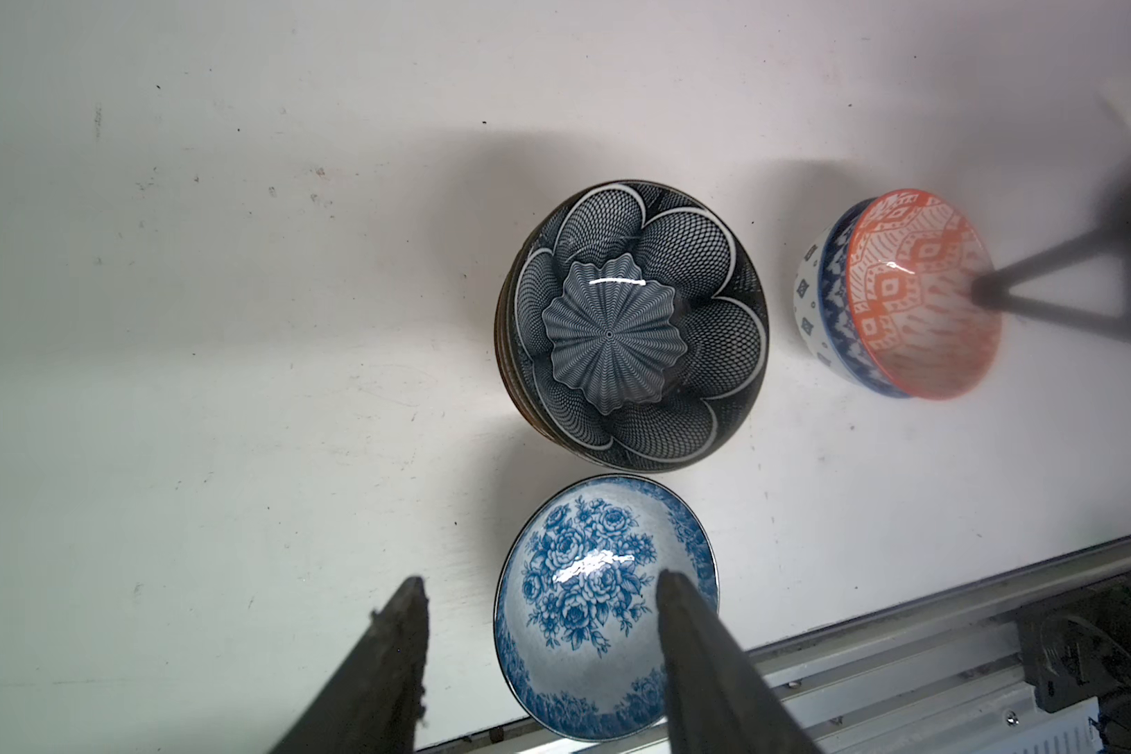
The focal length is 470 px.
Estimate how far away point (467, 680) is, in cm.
26.3
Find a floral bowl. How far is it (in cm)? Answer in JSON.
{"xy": [629, 324], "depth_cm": 23.7}
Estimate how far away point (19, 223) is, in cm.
23.1
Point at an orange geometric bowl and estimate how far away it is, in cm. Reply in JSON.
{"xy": [929, 336], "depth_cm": 30.9}
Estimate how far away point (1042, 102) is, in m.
0.423
